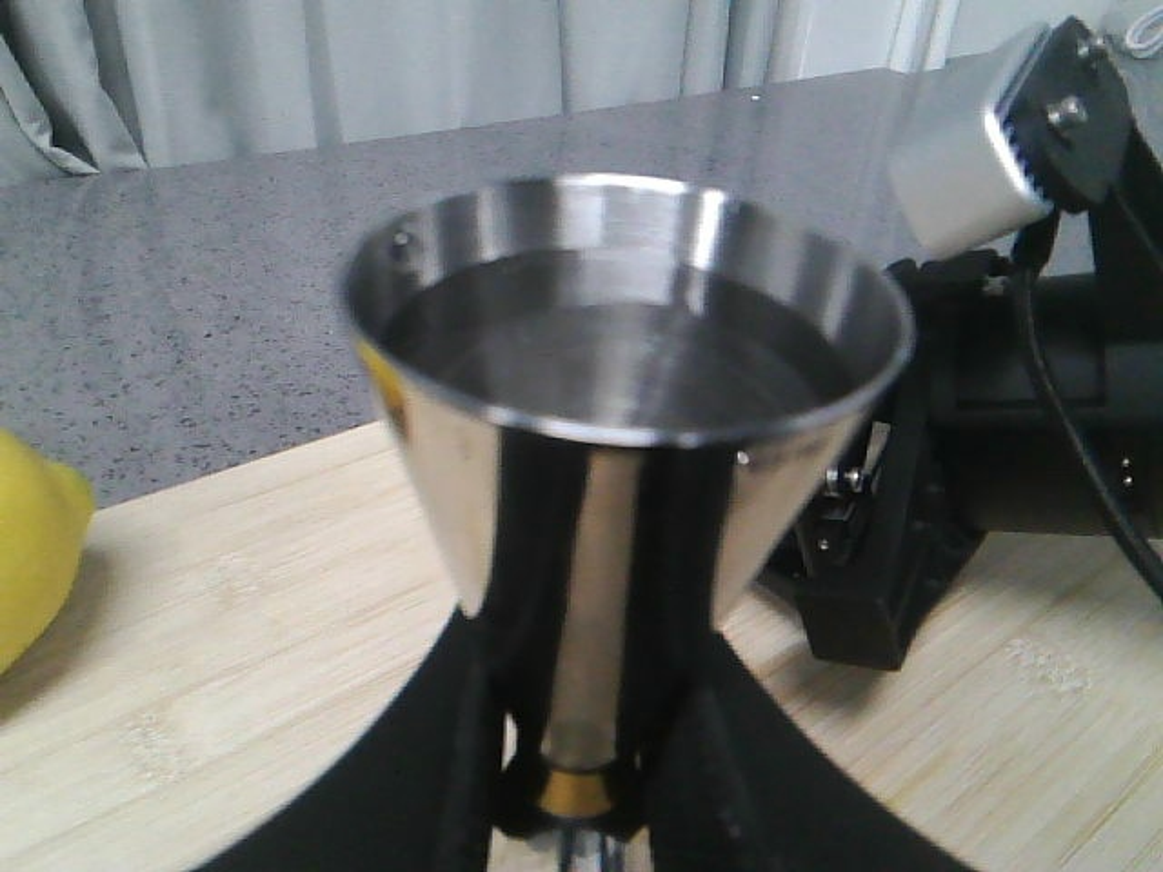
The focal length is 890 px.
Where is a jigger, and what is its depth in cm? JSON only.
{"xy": [624, 367], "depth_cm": 9.5}
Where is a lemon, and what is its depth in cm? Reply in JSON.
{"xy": [46, 498], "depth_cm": 19.8}
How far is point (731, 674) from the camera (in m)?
0.088
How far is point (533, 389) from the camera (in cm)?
9.3
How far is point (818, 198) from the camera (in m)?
0.557
